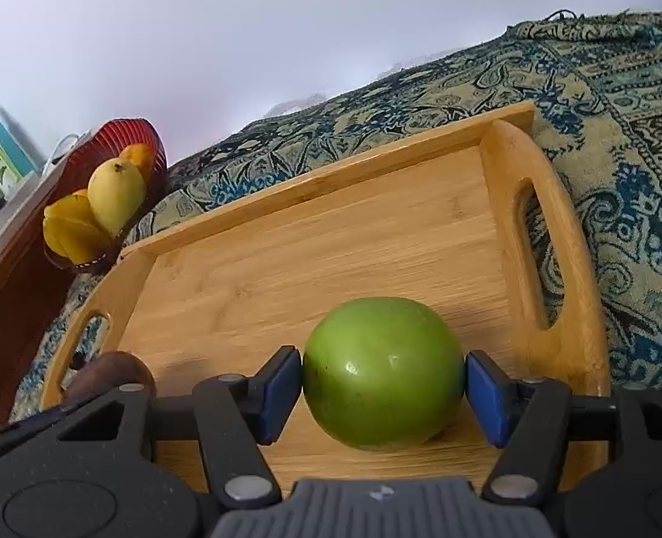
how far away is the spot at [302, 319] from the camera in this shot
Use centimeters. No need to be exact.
26
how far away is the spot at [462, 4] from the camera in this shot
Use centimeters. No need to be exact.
48
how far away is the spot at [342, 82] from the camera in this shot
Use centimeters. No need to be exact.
60
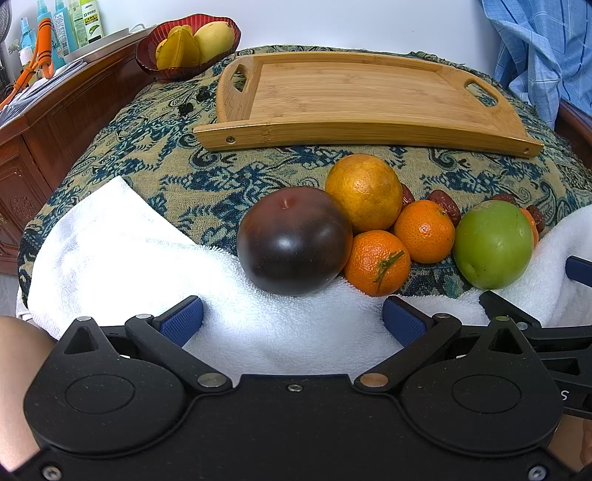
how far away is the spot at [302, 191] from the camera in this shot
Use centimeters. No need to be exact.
15
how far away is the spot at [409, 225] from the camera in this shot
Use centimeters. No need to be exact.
16
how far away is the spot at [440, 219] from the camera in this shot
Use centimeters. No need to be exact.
16
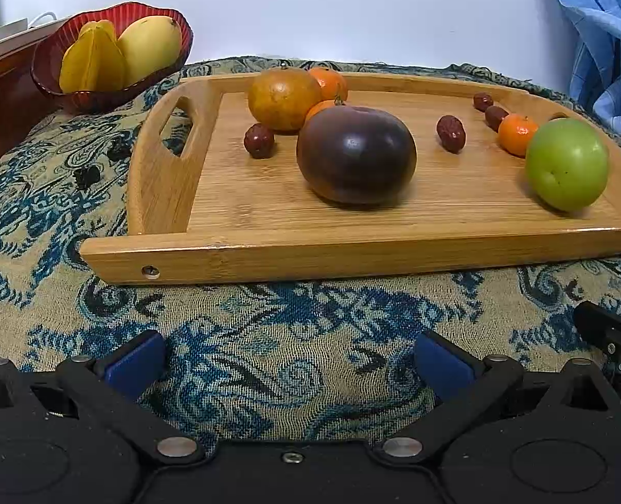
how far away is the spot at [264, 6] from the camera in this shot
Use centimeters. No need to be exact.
56
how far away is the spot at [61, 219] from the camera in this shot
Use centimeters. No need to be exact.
21
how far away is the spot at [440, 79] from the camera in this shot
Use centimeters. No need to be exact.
36
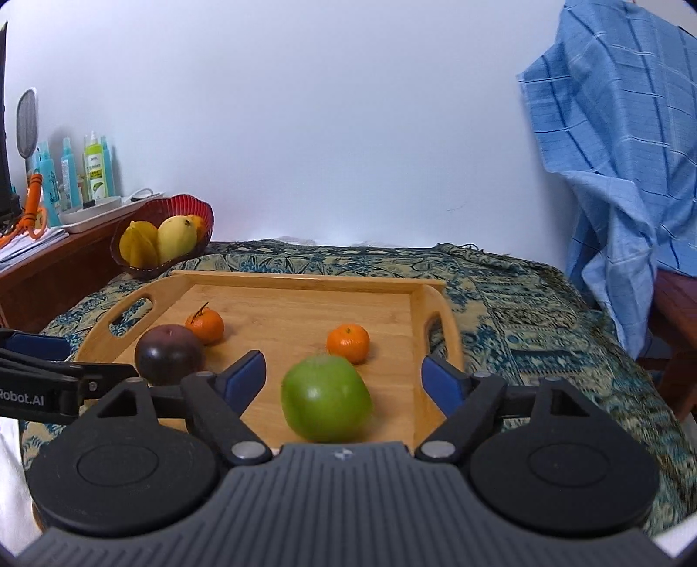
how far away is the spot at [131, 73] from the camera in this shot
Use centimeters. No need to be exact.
62
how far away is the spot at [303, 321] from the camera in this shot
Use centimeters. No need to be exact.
35
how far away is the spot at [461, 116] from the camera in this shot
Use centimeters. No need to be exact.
57
